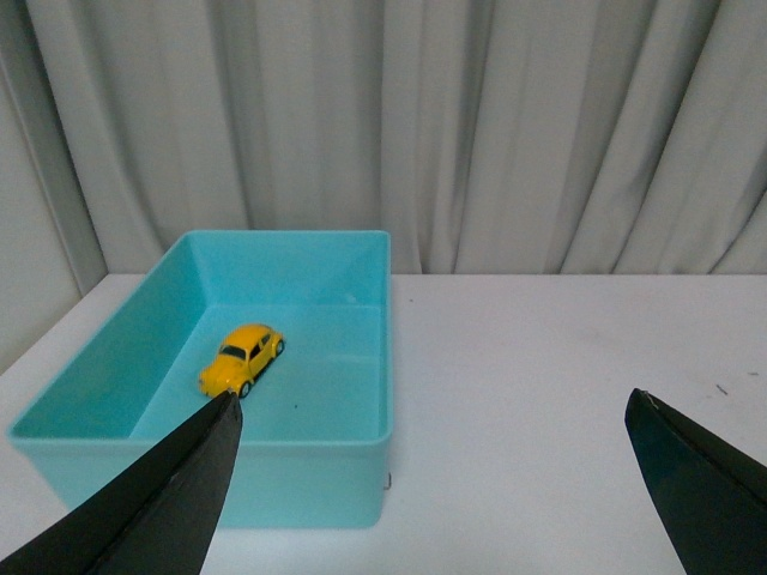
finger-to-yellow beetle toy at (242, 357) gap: 378 mm.
